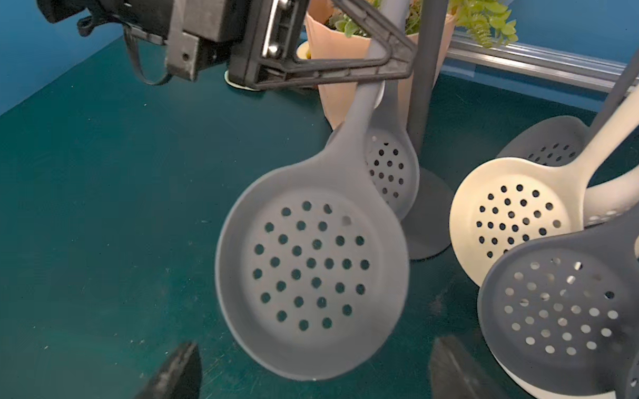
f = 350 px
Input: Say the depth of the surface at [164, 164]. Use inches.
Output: 20.9 in
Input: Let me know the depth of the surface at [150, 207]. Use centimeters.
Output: 48.8 cm
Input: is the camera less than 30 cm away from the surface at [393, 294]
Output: yes
